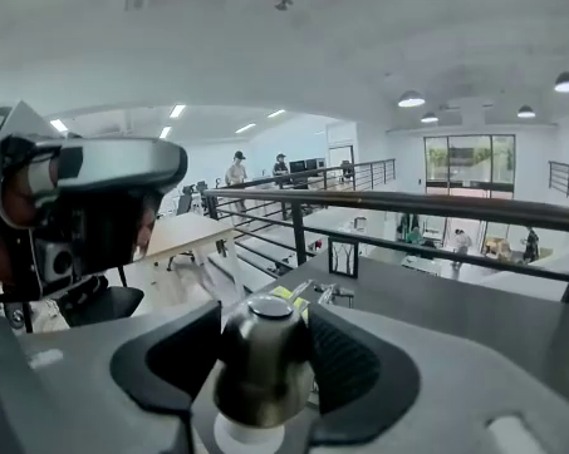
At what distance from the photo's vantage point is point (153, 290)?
198.6cm

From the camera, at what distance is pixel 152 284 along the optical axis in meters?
2.102

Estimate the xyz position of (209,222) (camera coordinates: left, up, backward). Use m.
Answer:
(0.716, 0.035, -1.715)

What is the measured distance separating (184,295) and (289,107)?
125.92 inches

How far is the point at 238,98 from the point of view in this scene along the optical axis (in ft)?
7.230

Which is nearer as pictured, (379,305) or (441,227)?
(379,305)

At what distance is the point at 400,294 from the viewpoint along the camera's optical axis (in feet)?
1.894

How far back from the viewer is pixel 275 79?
2.472m

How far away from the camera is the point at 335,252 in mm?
673

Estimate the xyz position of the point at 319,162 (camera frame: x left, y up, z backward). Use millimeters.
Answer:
(-833, 1487, -4213)

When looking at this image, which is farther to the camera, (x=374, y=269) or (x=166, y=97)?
(x=166, y=97)

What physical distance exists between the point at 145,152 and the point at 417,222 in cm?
848.3

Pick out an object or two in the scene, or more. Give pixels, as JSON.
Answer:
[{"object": "rounded chrome joint", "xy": [261, 354]}]

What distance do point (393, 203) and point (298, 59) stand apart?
3.351m

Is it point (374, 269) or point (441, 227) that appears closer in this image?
point (374, 269)

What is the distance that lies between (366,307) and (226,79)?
279.8cm

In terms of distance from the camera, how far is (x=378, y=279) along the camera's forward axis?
66.8cm

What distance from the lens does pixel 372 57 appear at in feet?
9.809
